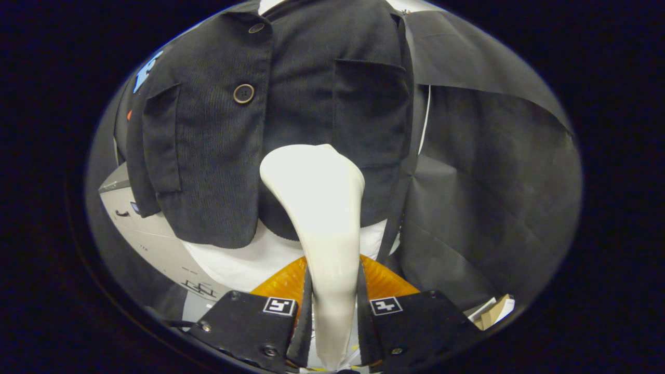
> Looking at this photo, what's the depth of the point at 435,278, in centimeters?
about 65.1cm
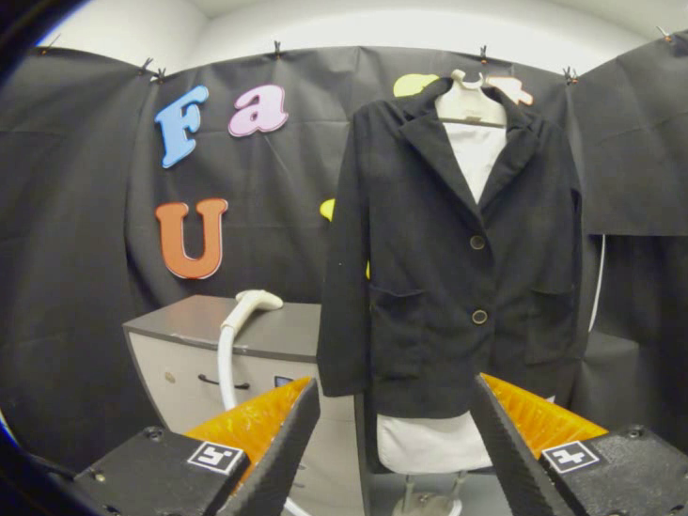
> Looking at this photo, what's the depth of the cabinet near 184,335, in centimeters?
about 50.2cm
